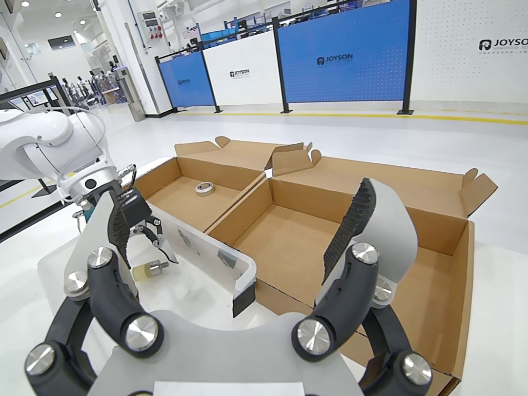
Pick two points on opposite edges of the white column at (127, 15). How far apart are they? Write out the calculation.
Real span ~ 85.8 cm
Opposite edges: (104, 22), (156, 7)
Apparent span = sqrt((156 - 104)**2 + (22 - 7)**2) = 54 px
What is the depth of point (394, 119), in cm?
231.3
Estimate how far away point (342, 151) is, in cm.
202.0
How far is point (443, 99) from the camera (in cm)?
219.8
